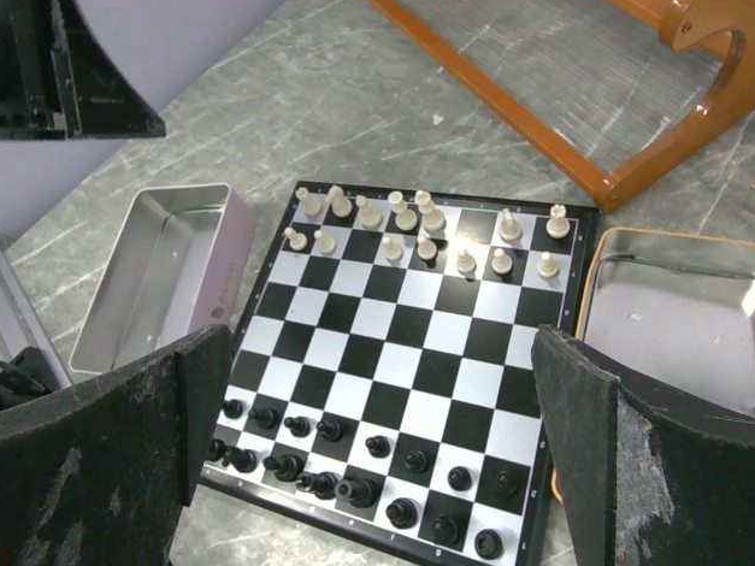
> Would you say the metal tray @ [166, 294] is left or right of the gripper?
left
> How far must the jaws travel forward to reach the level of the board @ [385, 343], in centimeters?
14.2 centimeters
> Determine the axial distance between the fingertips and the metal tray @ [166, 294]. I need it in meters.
0.237 meters
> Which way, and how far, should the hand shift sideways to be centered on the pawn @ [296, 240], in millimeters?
90 millimeters left
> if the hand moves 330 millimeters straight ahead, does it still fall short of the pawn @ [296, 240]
no
